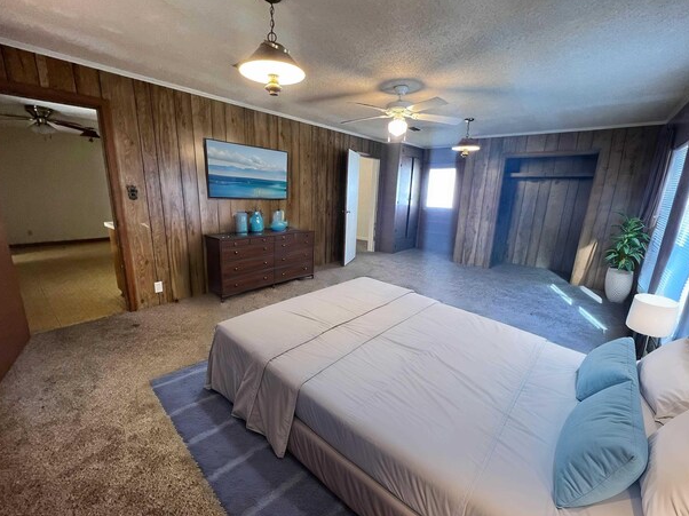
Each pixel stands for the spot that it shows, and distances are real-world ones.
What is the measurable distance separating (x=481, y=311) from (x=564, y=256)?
3.18 meters

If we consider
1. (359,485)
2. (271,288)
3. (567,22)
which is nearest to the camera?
(359,485)

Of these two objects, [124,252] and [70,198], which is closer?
[124,252]

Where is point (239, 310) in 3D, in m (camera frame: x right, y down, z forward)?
(-1.23, 0.61, 3.31)

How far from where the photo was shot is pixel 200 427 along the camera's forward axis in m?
1.70

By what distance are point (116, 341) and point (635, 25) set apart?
4457 millimetres

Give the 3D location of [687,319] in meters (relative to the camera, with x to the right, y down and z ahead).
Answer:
(2.22, 0.40, 1.94)

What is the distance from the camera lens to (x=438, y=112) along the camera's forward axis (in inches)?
156

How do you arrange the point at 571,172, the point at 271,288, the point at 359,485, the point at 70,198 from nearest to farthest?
the point at 359,485 < the point at 271,288 < the point at 571,172 < the point at 70,198

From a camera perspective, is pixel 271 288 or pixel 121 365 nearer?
pixel 121 365

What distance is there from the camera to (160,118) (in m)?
3.10

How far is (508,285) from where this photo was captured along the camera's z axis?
4.65 metres

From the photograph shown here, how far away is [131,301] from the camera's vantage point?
3.13 meters

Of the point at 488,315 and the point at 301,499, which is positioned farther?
the point at 488,315

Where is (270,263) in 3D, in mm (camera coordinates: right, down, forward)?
(-1032, 80, 3953)

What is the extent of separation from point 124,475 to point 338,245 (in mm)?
4604

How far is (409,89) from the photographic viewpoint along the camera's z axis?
9.67 ft

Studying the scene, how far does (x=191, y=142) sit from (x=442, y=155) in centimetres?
521

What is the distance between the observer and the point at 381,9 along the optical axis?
1722mm

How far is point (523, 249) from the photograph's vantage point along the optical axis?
5.97m

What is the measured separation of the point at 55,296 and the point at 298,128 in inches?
155

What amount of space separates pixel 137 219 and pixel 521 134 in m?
5.92

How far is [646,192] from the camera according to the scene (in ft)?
13.1
